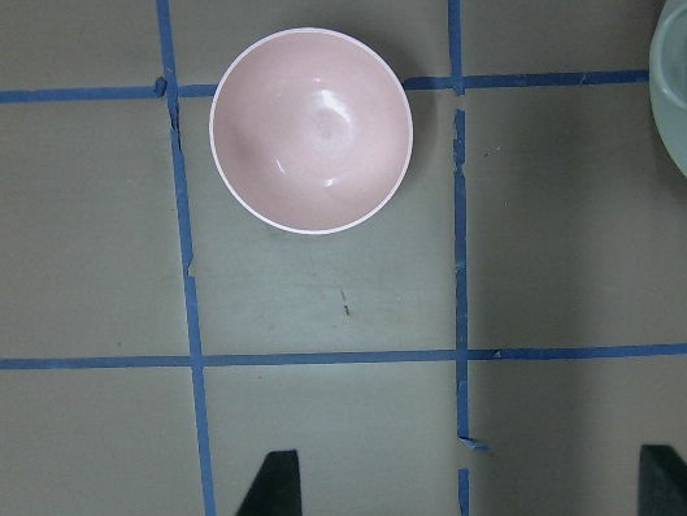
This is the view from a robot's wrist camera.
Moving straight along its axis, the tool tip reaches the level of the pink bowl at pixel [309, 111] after 35.0 centimetres.
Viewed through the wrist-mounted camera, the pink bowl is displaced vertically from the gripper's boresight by 13.8 centimetres up.
